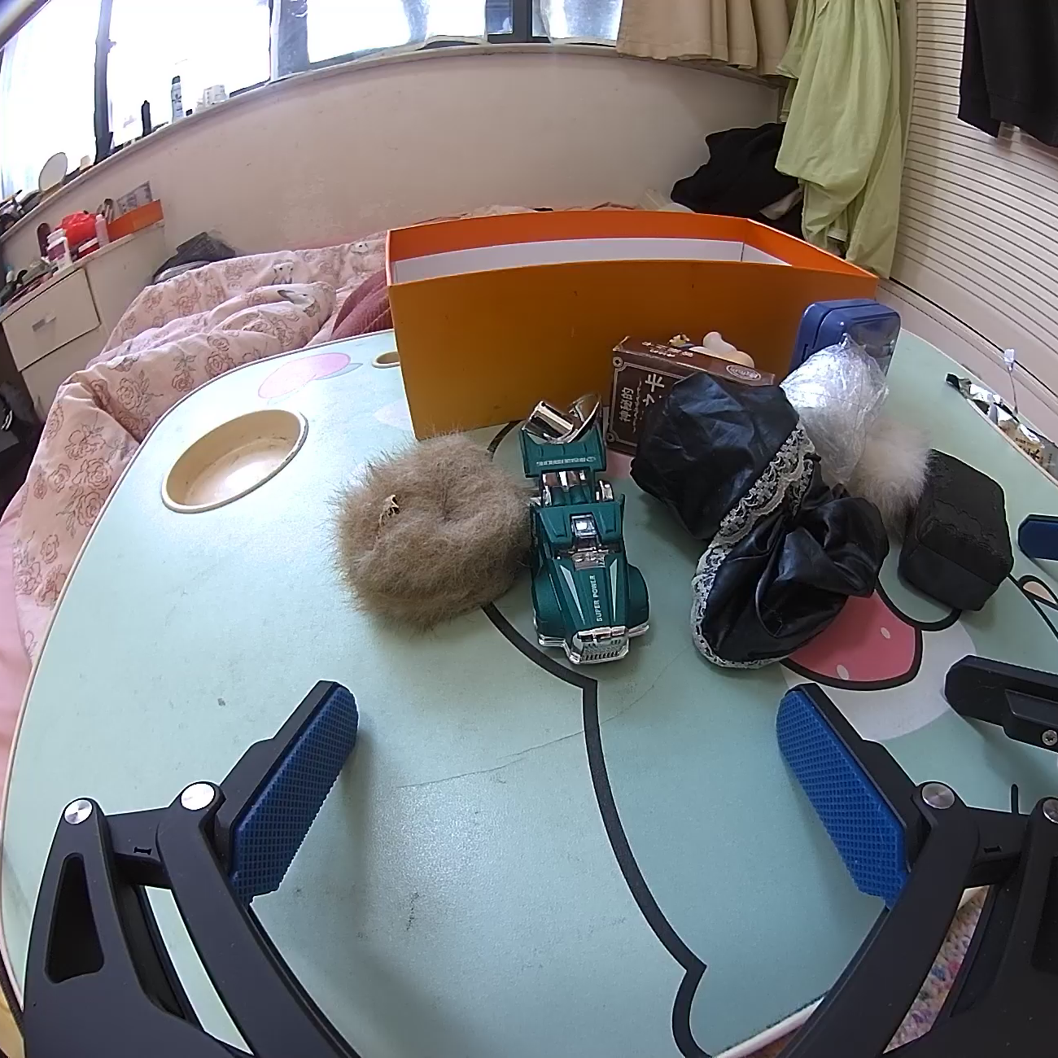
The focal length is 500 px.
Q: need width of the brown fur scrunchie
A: It's about 2.1 in across.
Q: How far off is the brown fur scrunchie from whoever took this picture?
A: Roughly 4.7 in from the viewpoint.
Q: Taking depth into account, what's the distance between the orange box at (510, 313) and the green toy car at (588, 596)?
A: Around 4.4 in, point to point.
